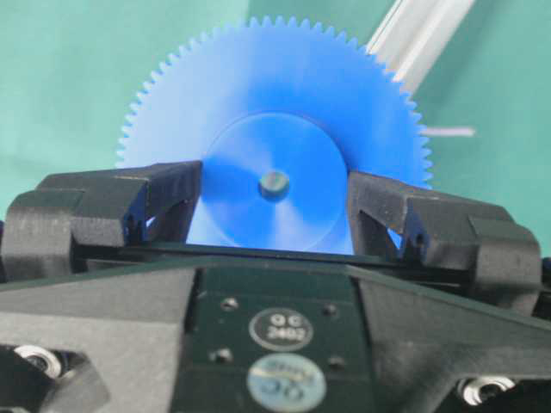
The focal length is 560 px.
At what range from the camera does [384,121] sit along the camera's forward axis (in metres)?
0.181

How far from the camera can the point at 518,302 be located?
0.119 metres

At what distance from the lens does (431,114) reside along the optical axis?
0.297 m

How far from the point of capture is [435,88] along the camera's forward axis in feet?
0.960

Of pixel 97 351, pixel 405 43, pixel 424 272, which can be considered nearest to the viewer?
pixel 97 351

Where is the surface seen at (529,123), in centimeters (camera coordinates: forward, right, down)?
(29.6, 13.6, -4.8)

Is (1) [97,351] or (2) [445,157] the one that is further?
(2) [445,157]

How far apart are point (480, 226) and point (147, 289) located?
0.074 meters

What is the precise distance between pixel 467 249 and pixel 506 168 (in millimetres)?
205

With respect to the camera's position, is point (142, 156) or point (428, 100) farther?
point (428, 100)

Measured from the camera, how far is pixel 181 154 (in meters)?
0.183

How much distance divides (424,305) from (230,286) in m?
0.033

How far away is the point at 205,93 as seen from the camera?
0.178 metres

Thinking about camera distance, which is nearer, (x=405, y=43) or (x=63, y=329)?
(x=63, y=329)

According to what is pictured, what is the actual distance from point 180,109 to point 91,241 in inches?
2.90

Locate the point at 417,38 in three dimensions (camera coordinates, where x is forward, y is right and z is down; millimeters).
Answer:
(274, 71, -86)

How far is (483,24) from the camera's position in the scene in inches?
11.16

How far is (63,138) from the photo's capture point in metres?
0.303

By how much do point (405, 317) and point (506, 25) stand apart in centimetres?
24.2

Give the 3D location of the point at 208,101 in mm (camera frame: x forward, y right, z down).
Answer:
(179, -20, -36)

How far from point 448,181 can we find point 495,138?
0.033m

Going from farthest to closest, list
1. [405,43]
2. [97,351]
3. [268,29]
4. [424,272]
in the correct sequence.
[405,43], [268,29], [424,272], [97,351]

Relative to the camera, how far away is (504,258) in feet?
0.387
